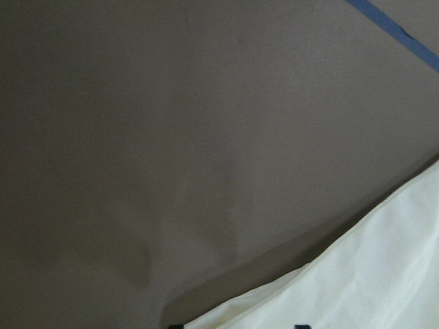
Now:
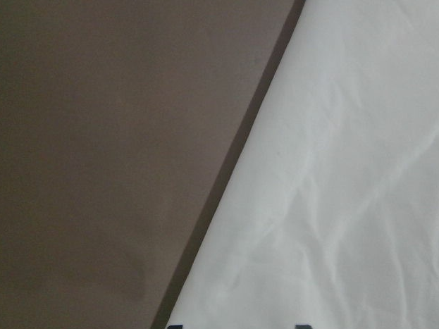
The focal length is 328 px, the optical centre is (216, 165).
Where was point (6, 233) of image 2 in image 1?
out of view
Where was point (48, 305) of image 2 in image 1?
[17, 299]
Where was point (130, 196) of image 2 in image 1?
[100, 191]
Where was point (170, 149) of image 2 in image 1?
[144, 141]
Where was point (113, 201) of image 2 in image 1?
[82, 197]
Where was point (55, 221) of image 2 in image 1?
[20, 217]
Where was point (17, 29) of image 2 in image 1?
out of view
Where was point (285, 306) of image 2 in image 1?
[271, 305]
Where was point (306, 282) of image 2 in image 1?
[295, 282]
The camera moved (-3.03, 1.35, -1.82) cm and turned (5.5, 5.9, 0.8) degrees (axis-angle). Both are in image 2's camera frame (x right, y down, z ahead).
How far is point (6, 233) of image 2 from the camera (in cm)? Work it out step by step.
In image 1: out of view, so can't triangulate
Estimated depth ~ 15.7 cm
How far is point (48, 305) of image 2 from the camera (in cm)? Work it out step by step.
In image 1: (17, 299)
Lens distortion: small
With the camera's turn undone = (17, 299) rotated by (-5.5, -5.9, -0.8) degrees = (-42, 353)
Disparity in x = -42 - 48 = -90 px
Pixels from centre = -42 - 216 = -258 px
Depth = (focal length * move right - pixels from centre * move ahead) / disparity = (328 * (-3.03) - (-258) * (-1.82)) / (-90) = (-993.84 - 469.56) / (-90) = -1463.4 / (-90) = 16.3 cm
